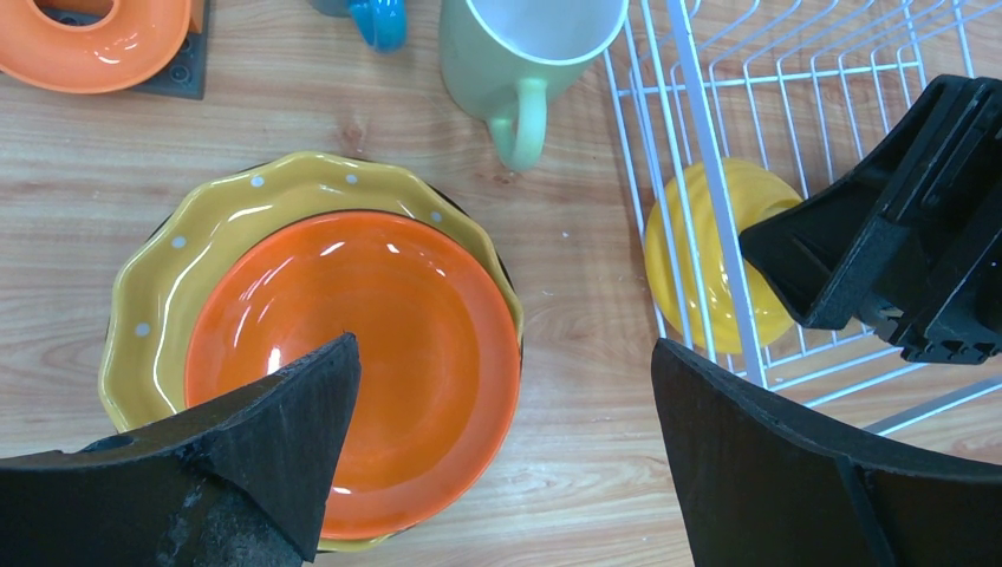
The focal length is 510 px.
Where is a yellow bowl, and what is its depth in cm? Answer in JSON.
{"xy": [763, 195], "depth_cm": 29.2}
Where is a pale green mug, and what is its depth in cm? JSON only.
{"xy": [554, 41], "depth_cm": 27.9}
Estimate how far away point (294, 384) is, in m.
0.103
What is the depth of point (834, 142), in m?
0.399
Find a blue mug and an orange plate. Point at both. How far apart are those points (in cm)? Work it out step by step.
Blue mug: pixel (381, 40), depth: about 23.1 cm
Orange plate: pixel (359, 272), depth: about 24.9 cm
Difference in the image plane: about 10.6 cm
Depth difference = 24.9 - 23.1 = 1.8 cm
Distance = sqrt(difference in the image plane^2 + depth difference^2) = sqrt(10.6^2 + 1.8^2) = 10.8 cm
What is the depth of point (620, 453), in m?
0.330
